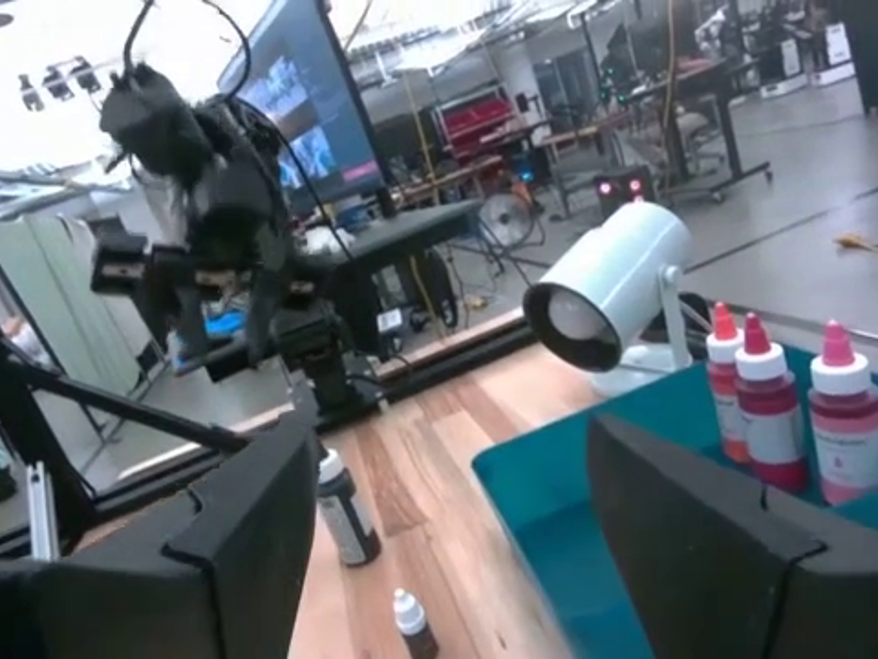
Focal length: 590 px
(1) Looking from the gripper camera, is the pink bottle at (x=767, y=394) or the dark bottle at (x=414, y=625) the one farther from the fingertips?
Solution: pink bottle
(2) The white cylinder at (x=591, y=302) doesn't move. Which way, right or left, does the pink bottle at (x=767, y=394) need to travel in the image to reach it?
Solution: left
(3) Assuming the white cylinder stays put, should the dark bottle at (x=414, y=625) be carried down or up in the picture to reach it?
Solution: up
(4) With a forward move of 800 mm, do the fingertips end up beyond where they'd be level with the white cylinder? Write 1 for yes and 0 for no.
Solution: 1
